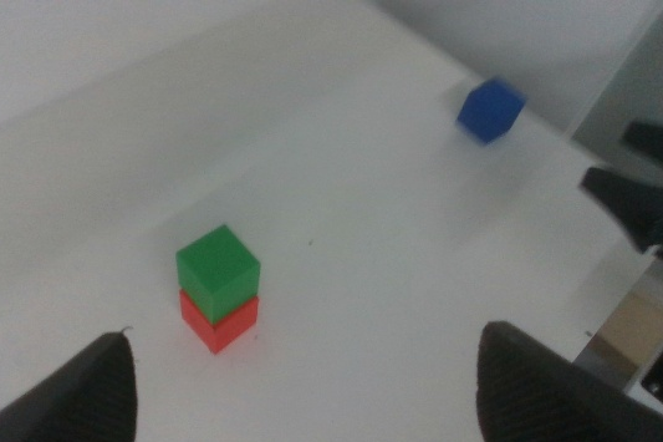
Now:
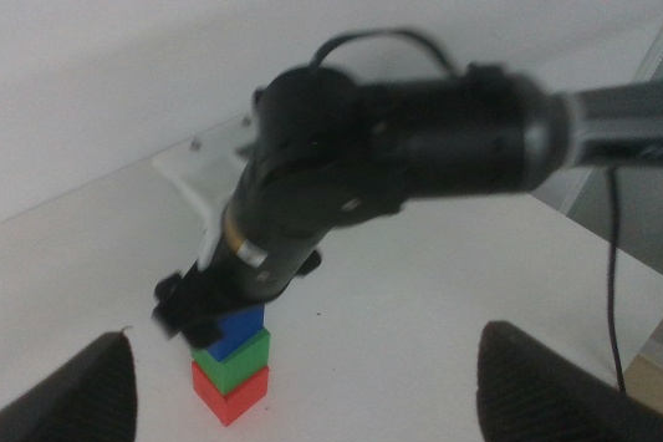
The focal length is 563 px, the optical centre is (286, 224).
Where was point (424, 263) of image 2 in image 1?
[422, 193]
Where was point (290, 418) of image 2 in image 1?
[280, 348]
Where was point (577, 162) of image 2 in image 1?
moved
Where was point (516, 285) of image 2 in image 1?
[515, 217]
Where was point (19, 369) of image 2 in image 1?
[0, 293]
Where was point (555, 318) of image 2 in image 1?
[553, 251]
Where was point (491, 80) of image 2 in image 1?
moved
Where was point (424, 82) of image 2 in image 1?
moved
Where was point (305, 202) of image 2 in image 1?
moved
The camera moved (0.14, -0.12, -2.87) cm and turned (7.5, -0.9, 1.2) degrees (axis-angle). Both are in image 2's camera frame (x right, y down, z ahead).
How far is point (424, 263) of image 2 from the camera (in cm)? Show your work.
Match in image 1: (422, 193)
Lens distortion: small
Without the rotation = (422, 193) rotated by (-7.5, 0.9, -1.2) degrees = (432, 264)
Parallax in x = 432 - 424 = 8 px, too small to triangulate
Depth by eye ≈ 68.2 cm
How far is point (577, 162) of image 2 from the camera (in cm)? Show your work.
Match in image 1: it moved, so can't triangulate
Depth by eye ≈ 24.6 cm
